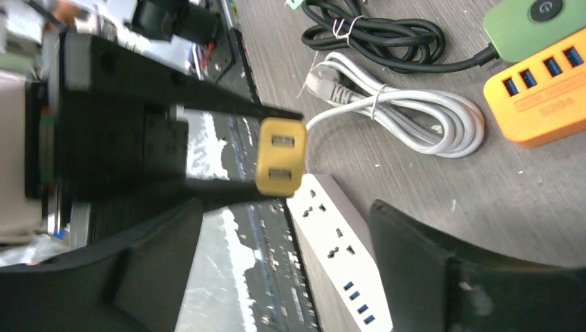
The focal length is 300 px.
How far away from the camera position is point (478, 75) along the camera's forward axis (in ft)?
0.761

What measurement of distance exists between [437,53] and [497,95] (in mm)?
67

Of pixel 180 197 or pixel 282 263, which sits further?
pixel 282 263

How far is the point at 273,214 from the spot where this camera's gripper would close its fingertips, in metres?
0.244

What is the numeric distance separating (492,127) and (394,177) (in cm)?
8.6

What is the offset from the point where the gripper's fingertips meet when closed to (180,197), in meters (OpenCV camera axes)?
(-0.053, -0.004, 0.005)

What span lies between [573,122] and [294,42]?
30.4 centimetres

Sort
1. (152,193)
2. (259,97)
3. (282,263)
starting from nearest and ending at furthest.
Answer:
(152,193) < (282,263) < (259,97)

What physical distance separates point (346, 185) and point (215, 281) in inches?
11.15

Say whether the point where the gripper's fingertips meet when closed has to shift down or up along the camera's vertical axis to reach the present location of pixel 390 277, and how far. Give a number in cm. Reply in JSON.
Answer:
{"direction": "down", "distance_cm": 2.4}

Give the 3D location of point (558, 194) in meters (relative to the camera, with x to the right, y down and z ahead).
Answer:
(0.176, 0.016, 0.193)

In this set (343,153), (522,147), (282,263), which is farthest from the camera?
(282,263)

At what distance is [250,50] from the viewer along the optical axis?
45.9cm

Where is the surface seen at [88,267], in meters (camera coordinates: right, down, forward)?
(-0.045, 0.022, 0.067)

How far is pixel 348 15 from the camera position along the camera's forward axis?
0.297 metres

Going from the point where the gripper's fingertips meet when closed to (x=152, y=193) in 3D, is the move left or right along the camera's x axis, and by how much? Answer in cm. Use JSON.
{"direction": "left", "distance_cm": 6.2}

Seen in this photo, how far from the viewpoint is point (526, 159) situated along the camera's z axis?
206mm

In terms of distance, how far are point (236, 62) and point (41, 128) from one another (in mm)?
397

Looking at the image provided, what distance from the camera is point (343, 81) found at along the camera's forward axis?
311mm

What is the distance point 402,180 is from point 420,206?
1.10 inches

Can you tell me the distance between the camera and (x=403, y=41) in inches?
9.35

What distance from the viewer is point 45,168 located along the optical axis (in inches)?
4.61

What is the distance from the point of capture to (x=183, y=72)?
146 millimetres

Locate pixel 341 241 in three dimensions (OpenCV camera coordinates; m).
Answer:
(0.048, 0.066, 0.276)

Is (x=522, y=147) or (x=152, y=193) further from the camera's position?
(x=522, y=147)

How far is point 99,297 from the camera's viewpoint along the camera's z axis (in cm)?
7.0

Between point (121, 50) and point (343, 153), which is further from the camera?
point (343, 153)
